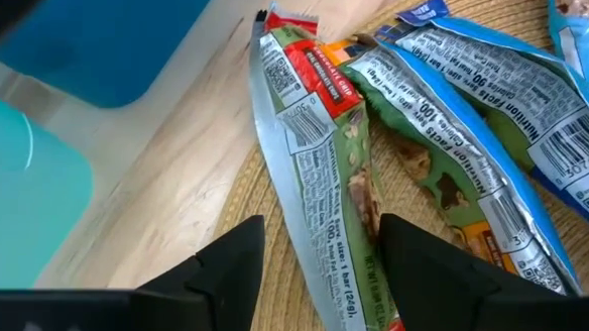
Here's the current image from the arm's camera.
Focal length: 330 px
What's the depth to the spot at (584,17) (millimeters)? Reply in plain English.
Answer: 135 mm or so.
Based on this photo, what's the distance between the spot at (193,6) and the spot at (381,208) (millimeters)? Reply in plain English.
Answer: Roughly 121 mm in a straight line.
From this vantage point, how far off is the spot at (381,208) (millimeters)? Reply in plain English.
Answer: 136 mm from the camera.
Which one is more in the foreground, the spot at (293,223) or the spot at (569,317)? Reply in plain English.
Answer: Going with the spot at (569,317).
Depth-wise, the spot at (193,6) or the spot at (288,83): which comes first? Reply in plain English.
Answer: The spot at (288,83), by the look of it.
